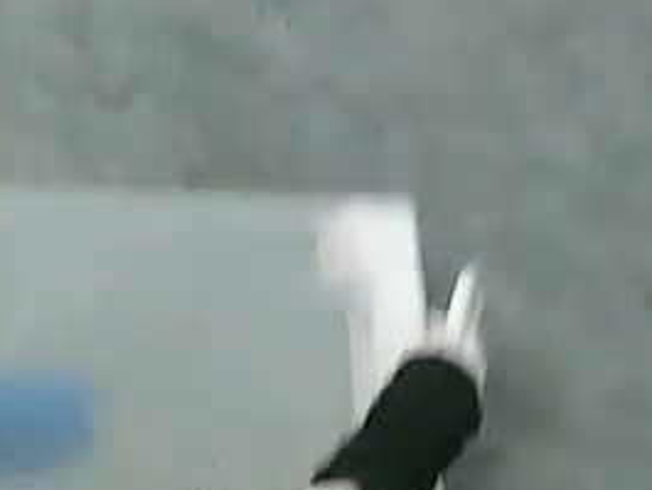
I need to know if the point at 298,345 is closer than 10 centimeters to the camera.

no

